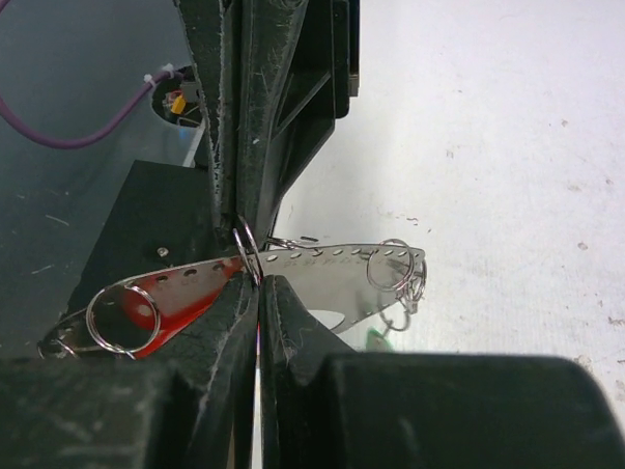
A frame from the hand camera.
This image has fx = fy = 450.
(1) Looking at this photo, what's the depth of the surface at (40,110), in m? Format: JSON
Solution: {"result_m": 0.422}
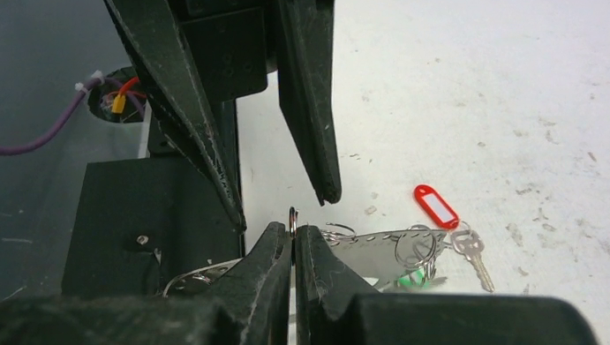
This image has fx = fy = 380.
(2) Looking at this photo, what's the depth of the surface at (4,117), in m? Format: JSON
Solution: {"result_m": 0.380}
